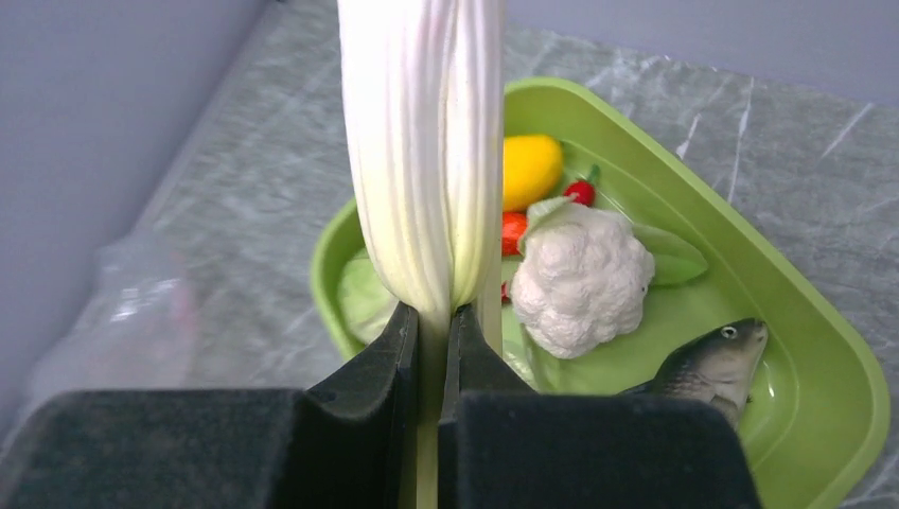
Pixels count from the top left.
Estimate the cauliflower's real width, not how big it looks in the image.

10.1 centimetres.

Find the real distance, not the image one, between the cauliflower at (585, 273) and the lime-green tray at (815, 418).

18.0 centimetres.

